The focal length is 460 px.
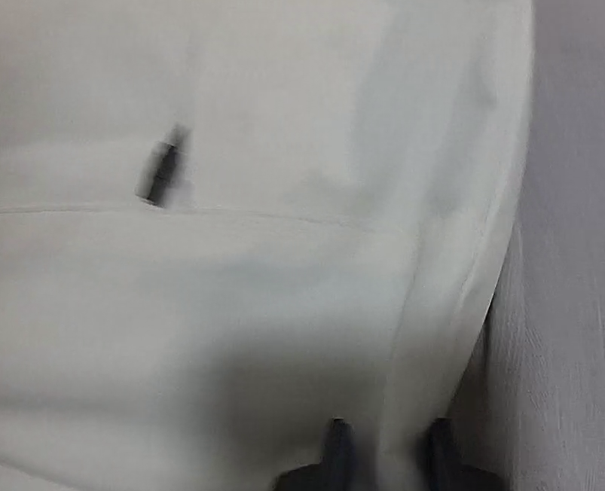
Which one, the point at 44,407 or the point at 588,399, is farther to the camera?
the point at 44,407

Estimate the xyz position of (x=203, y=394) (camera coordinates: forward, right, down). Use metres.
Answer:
(0.125, -0.029, 0.040)

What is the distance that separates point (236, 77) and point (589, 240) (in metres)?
0.13

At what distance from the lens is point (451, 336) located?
11.7cm

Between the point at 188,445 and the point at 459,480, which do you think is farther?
the point at 188,445

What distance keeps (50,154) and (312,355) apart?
4.95 inches

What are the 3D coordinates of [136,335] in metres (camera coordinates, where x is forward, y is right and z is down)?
(0.133, -0.051, 0.025)

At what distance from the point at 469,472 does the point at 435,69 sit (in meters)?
0.12

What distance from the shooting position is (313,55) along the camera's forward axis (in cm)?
15.4

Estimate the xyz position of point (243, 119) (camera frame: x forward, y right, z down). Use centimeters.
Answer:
(14.9, -2.0, -4.1)

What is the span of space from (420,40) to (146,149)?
0.326ft

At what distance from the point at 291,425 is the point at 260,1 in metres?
0.15

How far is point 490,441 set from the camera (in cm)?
11.0

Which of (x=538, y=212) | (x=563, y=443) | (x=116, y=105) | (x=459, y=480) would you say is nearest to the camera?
(x=459, y=480)

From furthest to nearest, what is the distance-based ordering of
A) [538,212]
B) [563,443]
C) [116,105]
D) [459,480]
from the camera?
[116,105] → [538,212] → [563,443] → [459,480]

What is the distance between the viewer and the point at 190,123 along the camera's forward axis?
5.99 inches

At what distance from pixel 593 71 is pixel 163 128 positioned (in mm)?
160

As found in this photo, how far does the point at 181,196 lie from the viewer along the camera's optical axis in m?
0.14

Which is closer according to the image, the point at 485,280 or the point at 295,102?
the point at 485,280

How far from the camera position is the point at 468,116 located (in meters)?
0.13

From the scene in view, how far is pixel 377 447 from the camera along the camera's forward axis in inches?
4.38

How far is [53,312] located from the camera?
0.14m

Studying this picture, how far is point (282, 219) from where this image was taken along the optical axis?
0.442 feet
